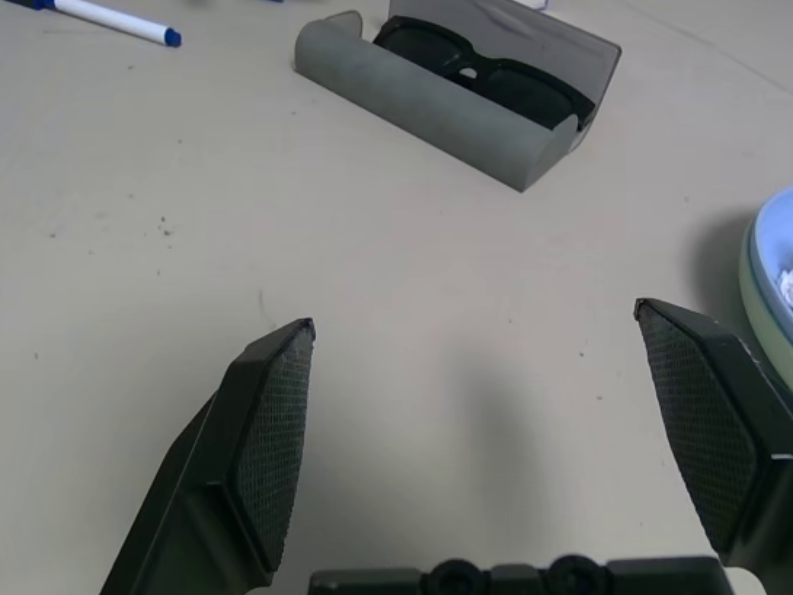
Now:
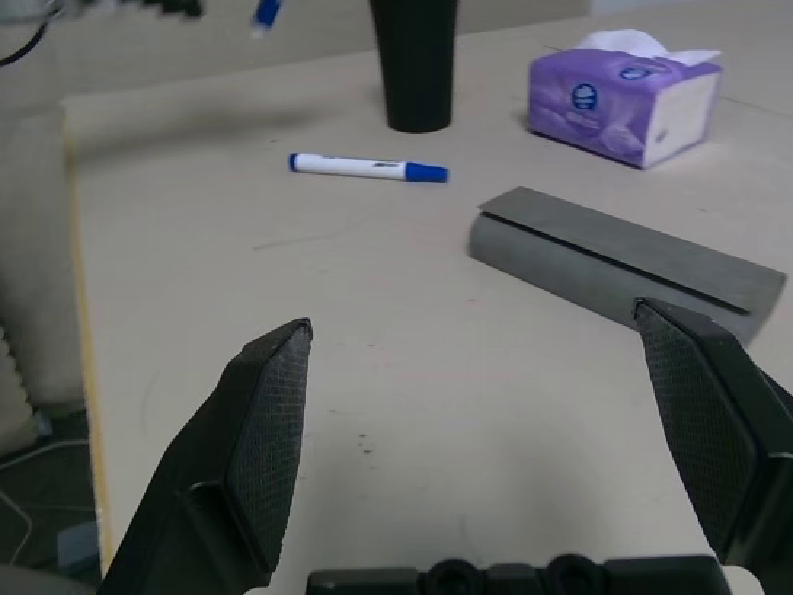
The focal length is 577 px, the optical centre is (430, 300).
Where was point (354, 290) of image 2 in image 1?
[162, 86]
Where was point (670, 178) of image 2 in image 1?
hidden
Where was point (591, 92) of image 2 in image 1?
out of view
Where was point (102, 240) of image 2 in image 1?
out of view
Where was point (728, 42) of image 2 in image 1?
out of view
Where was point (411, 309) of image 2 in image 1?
[225, 111]
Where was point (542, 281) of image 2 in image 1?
[365, 100]
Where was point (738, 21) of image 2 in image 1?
out of view
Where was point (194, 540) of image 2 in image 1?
on the gripper
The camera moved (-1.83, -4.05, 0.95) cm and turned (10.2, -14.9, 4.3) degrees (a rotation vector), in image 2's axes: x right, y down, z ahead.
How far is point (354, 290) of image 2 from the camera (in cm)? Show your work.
Match in image 1: (162, 86)
Lens distortion: small
With the camera's turn undone = (162, 86) rotated by (-10.2, 14.9, -4.3) degrees = (326, 222)
Disparity in y = 222 - 290 = -68 px
Pixels from centre = 222 - 300 = -78 px
Depth = (focal length * move down - pixels from centre * move ahead) / disparity = (577 * (-4.05) - (-78) * 0.95) / (-68) = (-2336.85 - (-74.1)) / (-68) = -2262.75 / (-68) = 33.3 cm
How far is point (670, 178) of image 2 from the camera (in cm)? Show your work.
Match in image 1: hidden, so can't triangulate
Estimated depth ≈ 42.9 cm
